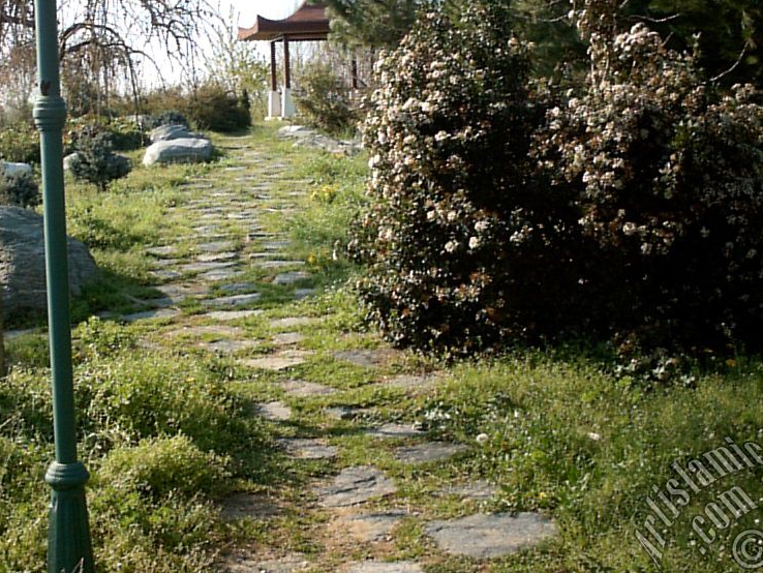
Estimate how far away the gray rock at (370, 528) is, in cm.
408.6
